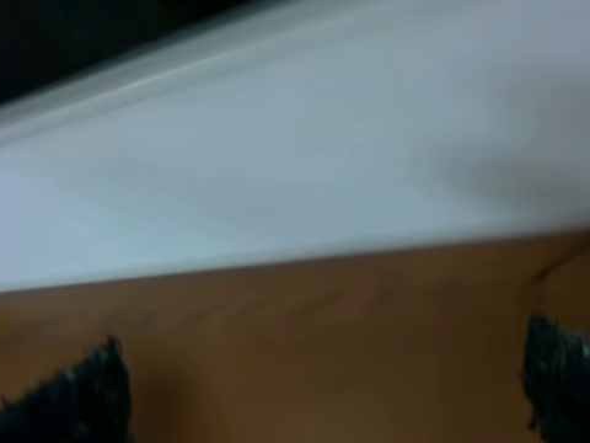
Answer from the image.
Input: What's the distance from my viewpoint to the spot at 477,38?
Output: About 0.332 m.
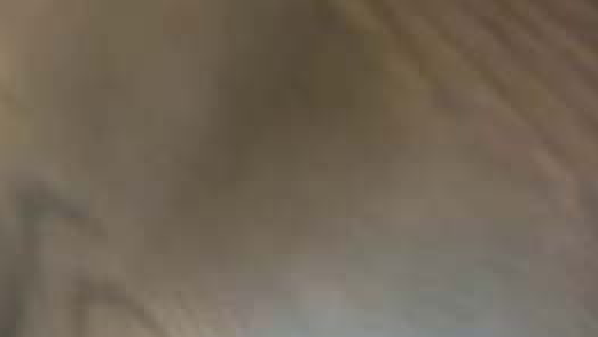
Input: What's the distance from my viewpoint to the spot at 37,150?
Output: About 0.513 m.
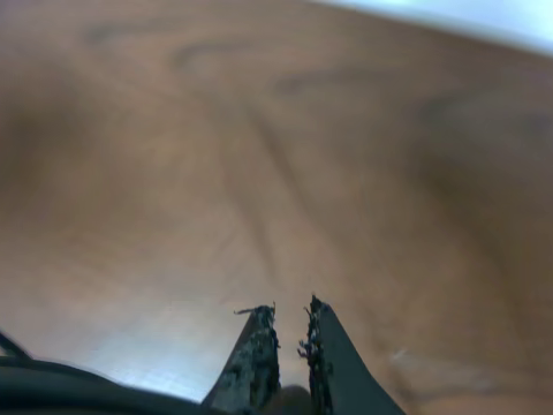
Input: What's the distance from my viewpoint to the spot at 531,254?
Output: About 0.314 m.
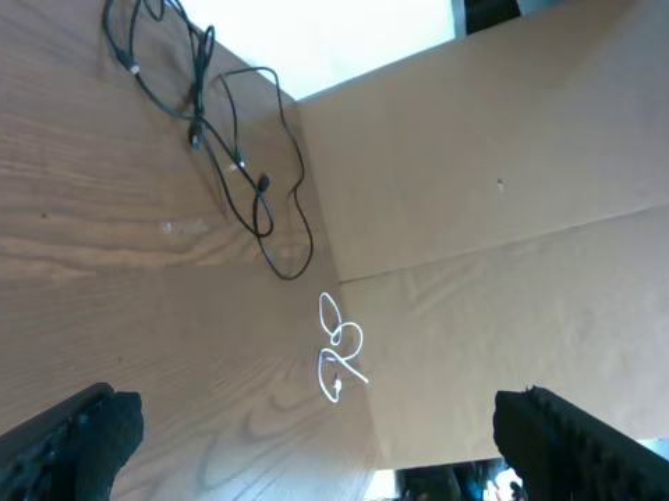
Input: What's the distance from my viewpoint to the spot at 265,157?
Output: About 0.767 m.
